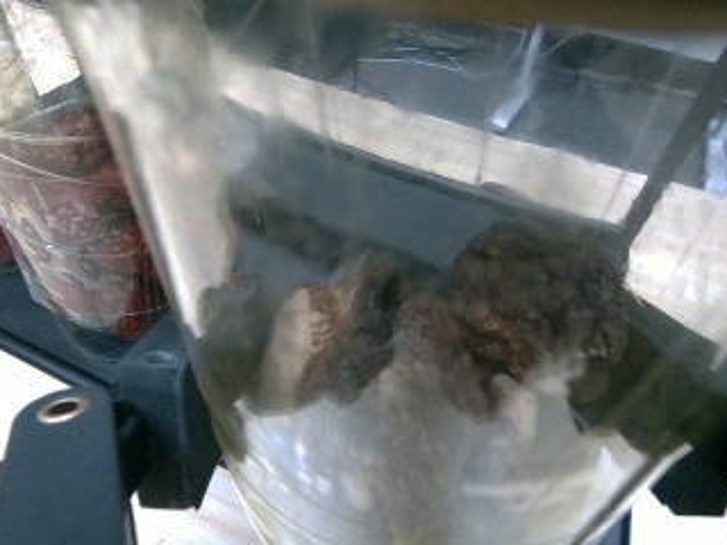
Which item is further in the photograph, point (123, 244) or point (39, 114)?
point (123, 244)

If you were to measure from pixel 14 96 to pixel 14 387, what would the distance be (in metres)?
0.13

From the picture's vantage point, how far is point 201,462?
2.92 inches

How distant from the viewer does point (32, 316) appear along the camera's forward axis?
207 mm

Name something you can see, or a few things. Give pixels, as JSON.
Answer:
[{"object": "clear glass jar", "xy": [453, 282]}]

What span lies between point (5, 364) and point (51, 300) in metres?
0.06

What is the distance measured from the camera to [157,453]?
0.235 feet

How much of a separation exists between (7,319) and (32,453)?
18.7 cm

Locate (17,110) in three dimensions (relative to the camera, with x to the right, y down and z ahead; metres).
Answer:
(-0.087, -0.041, 0.124)

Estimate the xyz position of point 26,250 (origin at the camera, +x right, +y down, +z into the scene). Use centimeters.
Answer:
(-10.7, -0.7, 15.6)

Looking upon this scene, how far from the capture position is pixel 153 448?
0.07 metres

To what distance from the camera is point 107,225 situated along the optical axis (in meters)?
0.15

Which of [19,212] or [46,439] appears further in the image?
[19,212]

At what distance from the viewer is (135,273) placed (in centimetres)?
16.8

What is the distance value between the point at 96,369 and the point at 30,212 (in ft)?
0.25

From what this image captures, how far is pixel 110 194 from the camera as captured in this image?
147 mm

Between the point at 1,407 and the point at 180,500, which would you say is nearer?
the point at 180,500

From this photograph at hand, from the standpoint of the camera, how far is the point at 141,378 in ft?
0.23
